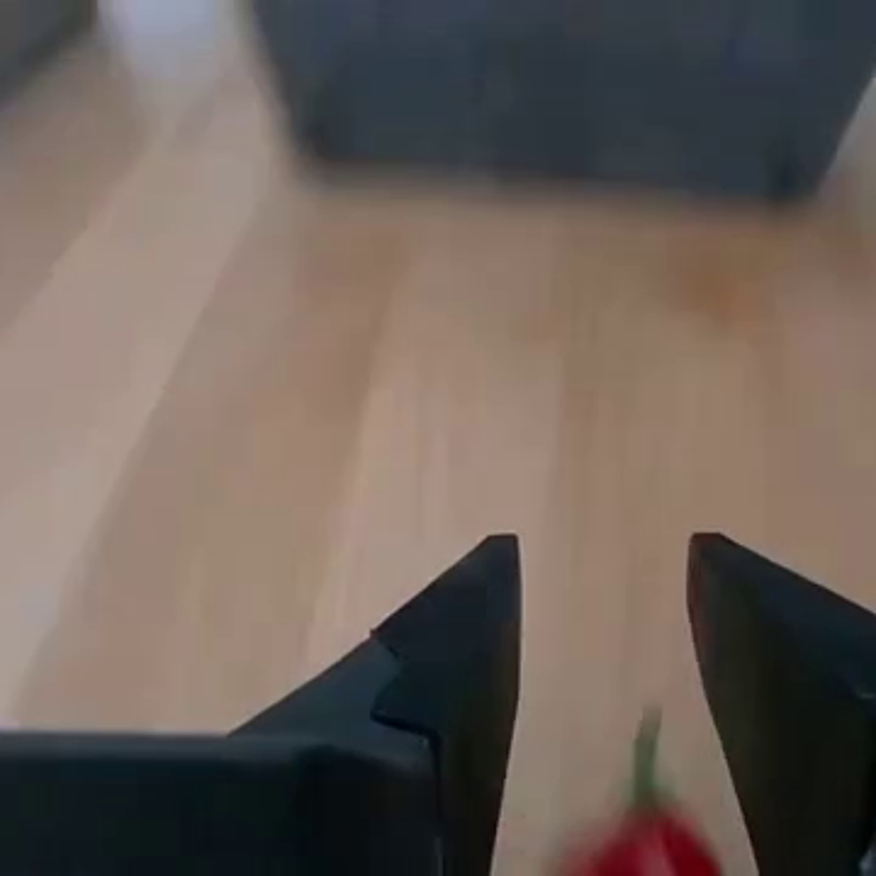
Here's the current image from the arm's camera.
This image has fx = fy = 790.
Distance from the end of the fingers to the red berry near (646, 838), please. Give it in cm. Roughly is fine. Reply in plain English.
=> Close to 5 cm.
